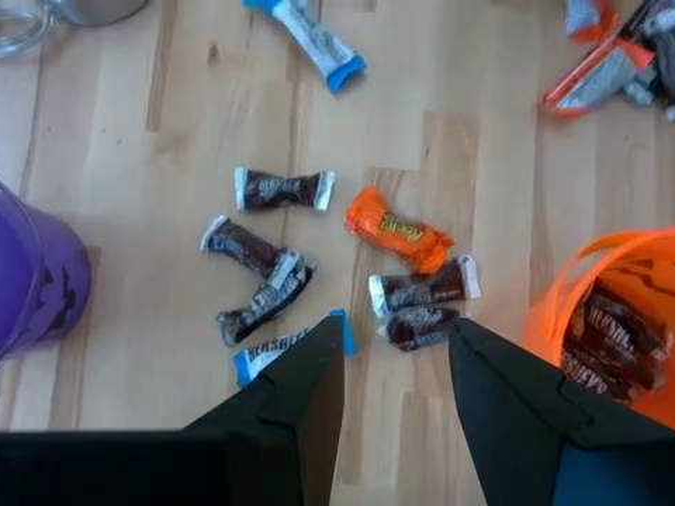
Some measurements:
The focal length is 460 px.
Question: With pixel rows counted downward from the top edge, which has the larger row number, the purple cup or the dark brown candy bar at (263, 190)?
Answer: the purple cup

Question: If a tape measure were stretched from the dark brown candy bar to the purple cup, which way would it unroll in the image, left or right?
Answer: left

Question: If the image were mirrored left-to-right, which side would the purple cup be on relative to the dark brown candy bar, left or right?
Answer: right

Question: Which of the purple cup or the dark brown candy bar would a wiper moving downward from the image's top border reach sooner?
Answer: the dark brown candy bar

